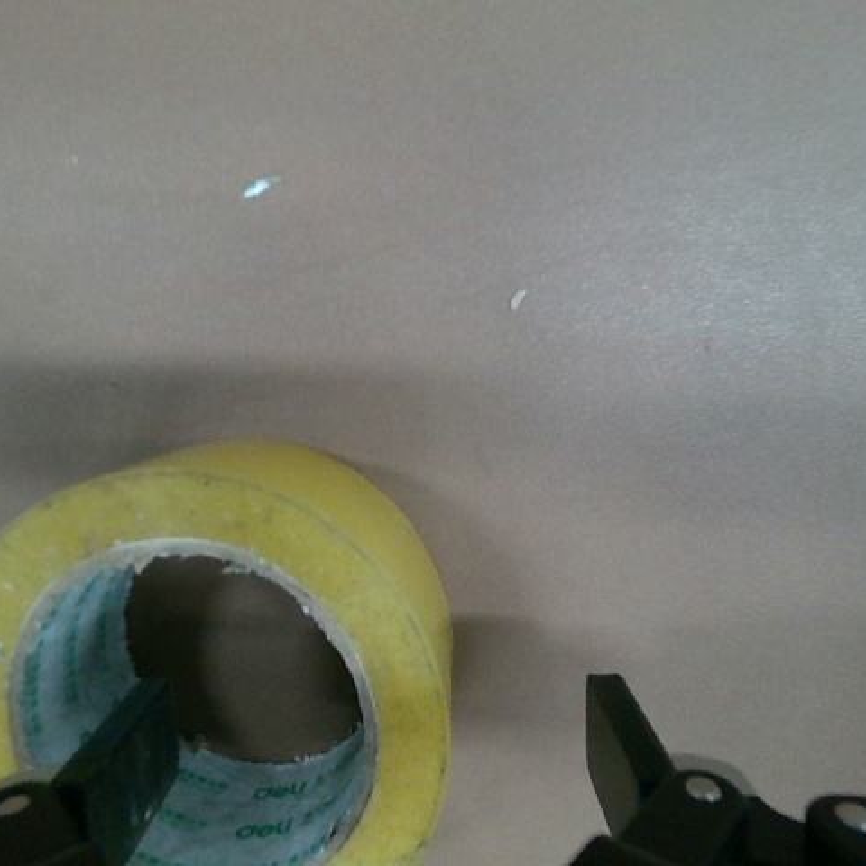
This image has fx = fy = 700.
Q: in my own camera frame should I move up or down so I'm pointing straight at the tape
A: Direction: up.
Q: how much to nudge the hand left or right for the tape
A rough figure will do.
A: 0.07 m left.
